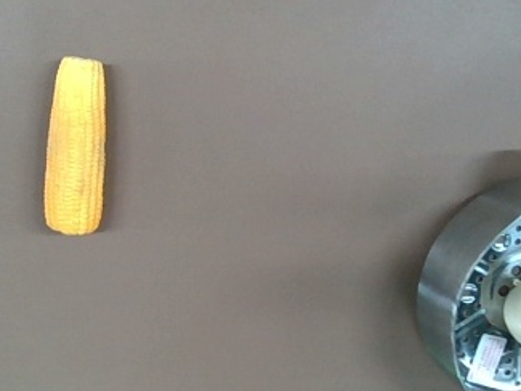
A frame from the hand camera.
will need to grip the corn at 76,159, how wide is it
4.6cm.

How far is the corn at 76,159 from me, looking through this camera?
52.6cm.

